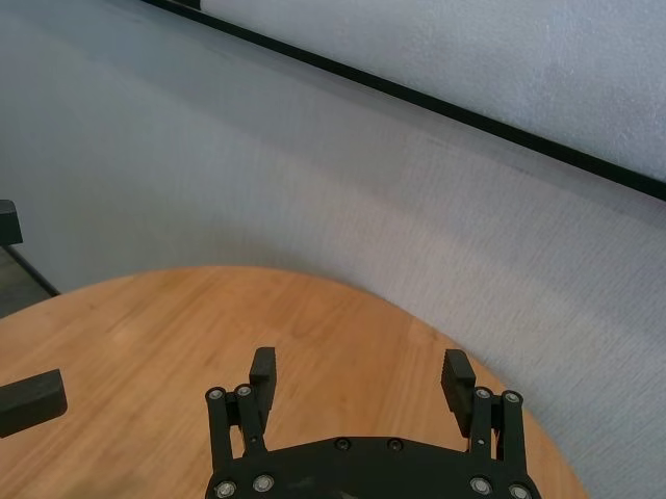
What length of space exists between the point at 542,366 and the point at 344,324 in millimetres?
212

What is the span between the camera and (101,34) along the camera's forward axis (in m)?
0.649

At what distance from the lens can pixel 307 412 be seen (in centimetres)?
36.9

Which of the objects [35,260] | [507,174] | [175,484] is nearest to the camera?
[175,484]

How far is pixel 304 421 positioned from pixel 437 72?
0.327 metres

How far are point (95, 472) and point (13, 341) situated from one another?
0.519 ft

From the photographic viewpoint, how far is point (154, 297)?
44.4 centimetres

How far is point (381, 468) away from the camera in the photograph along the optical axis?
10.4 cm

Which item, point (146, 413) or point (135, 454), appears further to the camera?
point (146, 413)

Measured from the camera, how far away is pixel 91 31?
66.3 cm

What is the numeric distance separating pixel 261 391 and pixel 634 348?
36.8 cm

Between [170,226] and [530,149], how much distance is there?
24.85 inches

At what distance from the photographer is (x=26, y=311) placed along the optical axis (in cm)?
39.6

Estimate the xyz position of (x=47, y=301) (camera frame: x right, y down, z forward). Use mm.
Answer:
(-288, 51, 410)

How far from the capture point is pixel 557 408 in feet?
1.424

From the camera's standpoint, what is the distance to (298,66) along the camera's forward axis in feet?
1.497

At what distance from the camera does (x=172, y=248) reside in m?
0.788

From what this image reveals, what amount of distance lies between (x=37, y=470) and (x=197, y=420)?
11.1 centimetres

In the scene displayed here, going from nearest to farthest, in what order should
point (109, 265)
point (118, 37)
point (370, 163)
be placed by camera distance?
point (370, 163) < point (118, 37) < point (109, 265)

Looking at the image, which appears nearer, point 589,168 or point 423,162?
point 589,168

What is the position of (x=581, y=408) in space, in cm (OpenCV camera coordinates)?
(25.5, 16.1, 41.8)

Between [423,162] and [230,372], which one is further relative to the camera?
[423,162]

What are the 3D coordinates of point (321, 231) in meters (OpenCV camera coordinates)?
(-0.016, -0.027, 0.536)
